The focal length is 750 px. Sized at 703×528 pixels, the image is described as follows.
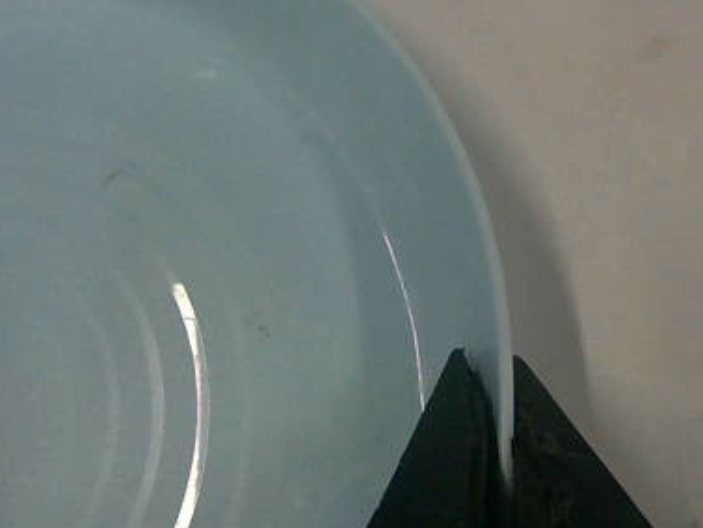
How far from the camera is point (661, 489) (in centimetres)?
10.8

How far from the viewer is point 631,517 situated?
70 millimetres

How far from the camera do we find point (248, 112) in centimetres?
12.5

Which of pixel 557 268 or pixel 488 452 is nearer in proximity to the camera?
pixel 488 452

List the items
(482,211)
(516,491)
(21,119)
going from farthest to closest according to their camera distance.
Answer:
1. (21,119)
2. (482,211)
3. (516,491)

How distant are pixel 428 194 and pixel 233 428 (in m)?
0.045

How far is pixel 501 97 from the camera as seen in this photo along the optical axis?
125 millimetres

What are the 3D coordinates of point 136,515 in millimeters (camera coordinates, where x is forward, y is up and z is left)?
(113, -36, 31)

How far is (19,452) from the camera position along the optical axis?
11.6 cm

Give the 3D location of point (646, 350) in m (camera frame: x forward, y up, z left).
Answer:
(0.113, -0.013, -0.045)

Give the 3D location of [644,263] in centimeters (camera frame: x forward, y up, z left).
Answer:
(11.6, 0.0, -4.7)

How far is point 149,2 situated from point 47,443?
0.075 meters

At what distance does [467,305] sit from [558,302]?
19 mm

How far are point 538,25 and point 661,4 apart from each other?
0.023 meters

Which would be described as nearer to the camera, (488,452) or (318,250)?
(488,452)

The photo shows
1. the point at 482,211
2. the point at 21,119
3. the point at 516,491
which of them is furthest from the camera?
the point at 21,119

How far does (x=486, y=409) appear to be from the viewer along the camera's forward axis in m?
0.085

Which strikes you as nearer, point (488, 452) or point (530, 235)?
point (488, 452)

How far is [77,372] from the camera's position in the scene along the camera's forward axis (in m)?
0.117

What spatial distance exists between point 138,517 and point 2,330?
36 mm

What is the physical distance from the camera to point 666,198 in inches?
4.67

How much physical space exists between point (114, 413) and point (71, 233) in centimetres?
3.0

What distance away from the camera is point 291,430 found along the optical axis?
0.112m
